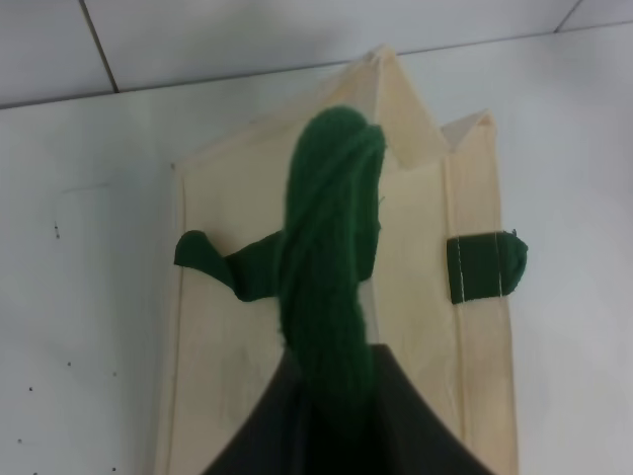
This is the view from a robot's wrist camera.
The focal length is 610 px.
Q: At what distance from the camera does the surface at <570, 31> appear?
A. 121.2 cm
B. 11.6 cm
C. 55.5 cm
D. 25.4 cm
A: C
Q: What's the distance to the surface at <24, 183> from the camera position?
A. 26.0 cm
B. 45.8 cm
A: B
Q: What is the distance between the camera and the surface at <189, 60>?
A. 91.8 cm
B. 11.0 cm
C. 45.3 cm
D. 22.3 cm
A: C
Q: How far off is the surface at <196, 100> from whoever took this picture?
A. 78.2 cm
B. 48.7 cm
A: B
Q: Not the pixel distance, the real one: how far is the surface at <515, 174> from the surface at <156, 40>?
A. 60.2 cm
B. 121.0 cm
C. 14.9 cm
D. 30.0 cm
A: D
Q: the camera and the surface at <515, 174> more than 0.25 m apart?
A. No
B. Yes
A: B
